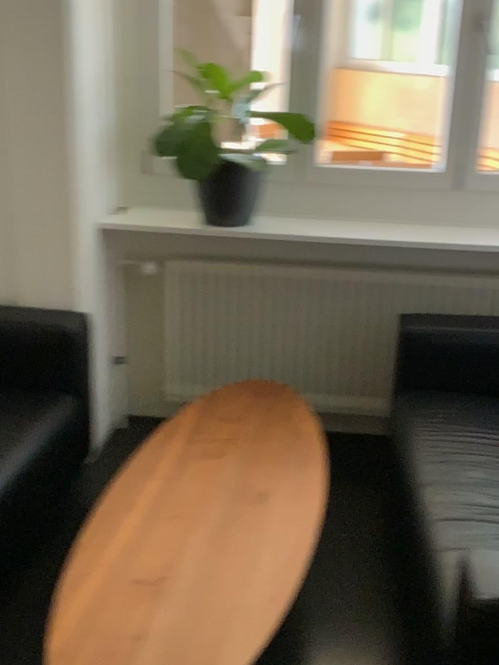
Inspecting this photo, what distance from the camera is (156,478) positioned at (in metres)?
2.54

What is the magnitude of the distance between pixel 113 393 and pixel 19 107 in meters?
1.28

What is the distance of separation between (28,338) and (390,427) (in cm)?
124

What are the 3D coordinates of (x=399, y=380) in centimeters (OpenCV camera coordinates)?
(52, 17, 317)

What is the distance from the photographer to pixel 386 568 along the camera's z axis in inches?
110

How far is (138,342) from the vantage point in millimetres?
3709

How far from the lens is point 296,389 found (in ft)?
11.9

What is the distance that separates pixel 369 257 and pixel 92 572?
1.74 m

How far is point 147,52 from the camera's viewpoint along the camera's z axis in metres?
3.64

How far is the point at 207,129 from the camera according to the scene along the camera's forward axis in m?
3.28

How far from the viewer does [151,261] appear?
11.7 ft

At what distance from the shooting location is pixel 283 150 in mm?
3393

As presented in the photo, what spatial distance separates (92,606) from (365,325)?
1852 millimetres

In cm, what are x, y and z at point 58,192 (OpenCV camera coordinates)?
(-66, -48, 314)

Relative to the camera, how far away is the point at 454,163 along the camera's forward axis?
3487 mm

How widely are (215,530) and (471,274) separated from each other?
161 centimetres

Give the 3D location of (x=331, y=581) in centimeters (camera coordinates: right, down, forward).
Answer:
(25, 76, 278)
